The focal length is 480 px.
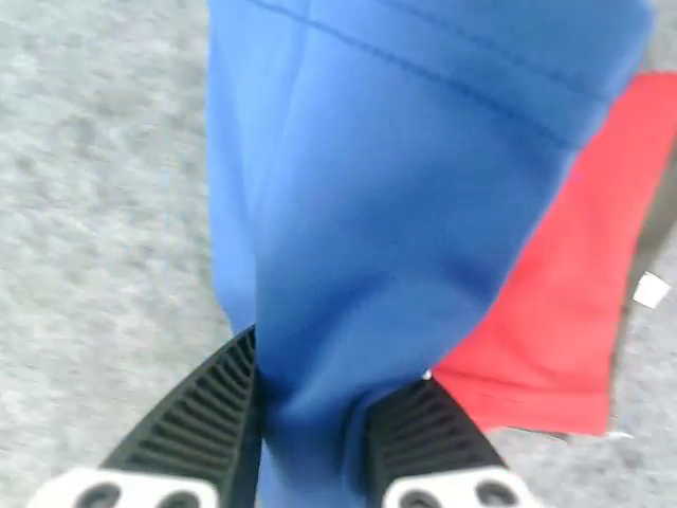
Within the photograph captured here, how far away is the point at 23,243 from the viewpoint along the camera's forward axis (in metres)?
0.235

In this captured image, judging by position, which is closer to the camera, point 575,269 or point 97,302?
point 575,269

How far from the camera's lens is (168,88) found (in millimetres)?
224

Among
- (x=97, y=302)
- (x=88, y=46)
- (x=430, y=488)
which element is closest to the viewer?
(x=430, y=488)

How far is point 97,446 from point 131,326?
0.072 m

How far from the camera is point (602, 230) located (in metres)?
0.200

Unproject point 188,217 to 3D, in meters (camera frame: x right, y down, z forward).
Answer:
(-0.080, -0.018, 0.238)

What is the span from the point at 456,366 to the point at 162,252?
15.3 centimetres

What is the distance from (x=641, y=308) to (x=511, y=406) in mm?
116

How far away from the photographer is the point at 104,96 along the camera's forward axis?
224 mm

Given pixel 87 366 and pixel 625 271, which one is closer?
pixel 625 271

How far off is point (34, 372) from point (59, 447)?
0.045 m

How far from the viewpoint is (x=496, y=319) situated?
210 mm

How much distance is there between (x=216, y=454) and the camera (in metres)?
0.085

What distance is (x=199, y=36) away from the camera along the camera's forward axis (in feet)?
0.724

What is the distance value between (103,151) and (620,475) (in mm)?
342

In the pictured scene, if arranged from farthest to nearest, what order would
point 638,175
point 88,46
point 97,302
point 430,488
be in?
point 97,302, point 88,46, point 638,175, point 430,488

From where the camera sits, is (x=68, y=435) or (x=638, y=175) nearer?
(x=638, y=175)

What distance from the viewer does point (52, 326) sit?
244 millimetres

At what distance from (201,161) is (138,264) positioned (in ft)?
0.201

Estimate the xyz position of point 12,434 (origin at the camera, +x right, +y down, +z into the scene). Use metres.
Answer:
(-0.180, 0.096, 0.254)

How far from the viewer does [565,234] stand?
202 mm

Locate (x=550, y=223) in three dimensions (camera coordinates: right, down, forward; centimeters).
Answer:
(8.6, -1.3, 20.3)
